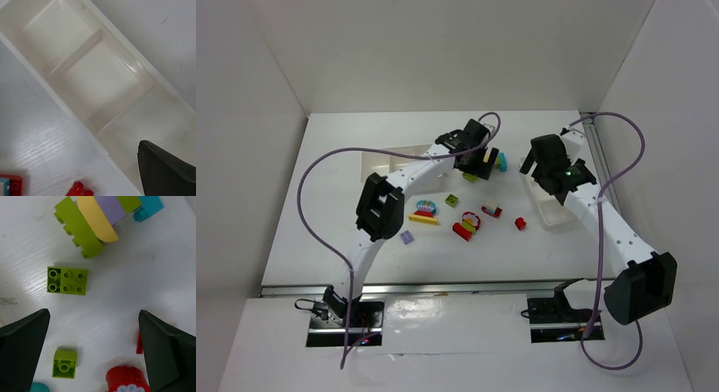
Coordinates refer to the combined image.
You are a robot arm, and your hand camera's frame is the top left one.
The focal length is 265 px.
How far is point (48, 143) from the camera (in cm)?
34.4
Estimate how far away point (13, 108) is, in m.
0.351
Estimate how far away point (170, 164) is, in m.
0.105
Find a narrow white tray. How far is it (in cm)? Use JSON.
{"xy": [106, 77], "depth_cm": 33.1}
